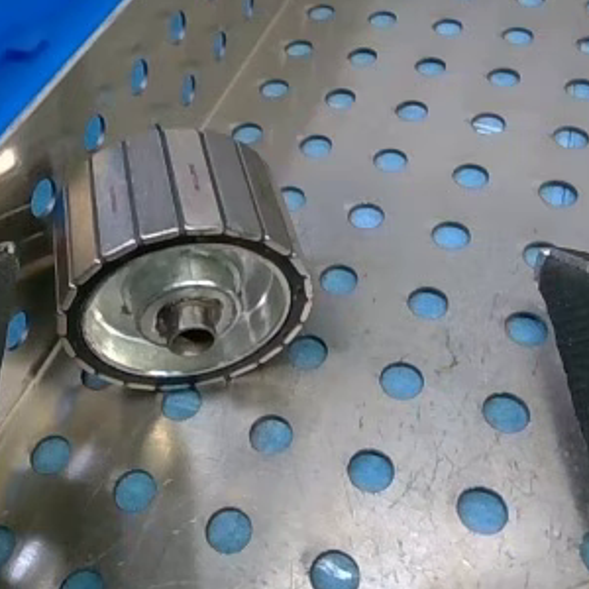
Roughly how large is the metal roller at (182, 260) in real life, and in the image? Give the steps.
True span ≈ 3.9 cm
Opposite edges: (178, 129), (187, 382)
Span in the image = √((187 − 178)² + (382 − 129)²) = 253 px
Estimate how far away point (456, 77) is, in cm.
16.2
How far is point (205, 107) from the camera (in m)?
0.16
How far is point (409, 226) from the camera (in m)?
0.14
